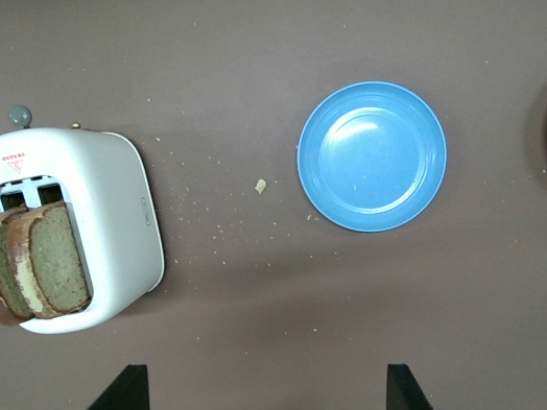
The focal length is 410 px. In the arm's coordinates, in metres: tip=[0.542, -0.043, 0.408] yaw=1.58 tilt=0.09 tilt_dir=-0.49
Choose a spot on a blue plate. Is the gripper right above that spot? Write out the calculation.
Blue plate: pixel (373, 145)
Going straight down, the gripper lands at: (299, 215)
Gap right in the image ≈ 0.102 m
Gap up in the image ≈ 0.096 m
Image right, in the arm's axes = (cos(yaw), sin(yaw)) = (cos(1.58), sin(1.58)) = (-0.009, 1.000)
Image up, in the arm's axes = (-sin(yaw), cos(yaw)) = (-1.000, -0.009)
Move = gap right * image right + gap up * image up = 0.102 * (-0.009, 1.000) + 0.096 * (-1.000, -0.009) = (-0.097, 0.101) m
Goal = tip + move = (0.542, -0.043) + (-0.097, 0.101) = (0.445, 0.058) m
Distance to move = sqrt((-0.097)^2 + 0.101^2) = 0.140 m
Lined up (within 0.02 m)? 0.140 >= 0.02, so no
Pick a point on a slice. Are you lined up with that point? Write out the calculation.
Slice: pixel (48, 272)
Going straight down, the gripper lands at: (299, 215)
Gap right in the image ≈ -0.231 m
Gap up in the image ≈ -0.019 m
Image right, in the arm's axes = (cos(yaw), sin(yaw)) = (cos(1.58), sin(1.58)) = (-0.009, 1.000)
Image up, in the arm's axes = (-sin(yaw), cos(yaw)) = (-1.000, -0.009)
Move = gap right * image right + gap up * image up = -0.231 * (-0.009, 1.000) + (-0.019) * (-1.000, -0.009) = (0.021, -0.231) m
Goal = tip + move = (0.542, -0.043) + (0.021, -0.231) = (0.563, -0.274) m
Distance to move = sqrt(0.021^2 + (-0.231)^2) = 0.232 m
Lined up (within 0.02 m)? 0.232 >= 0.02, so no
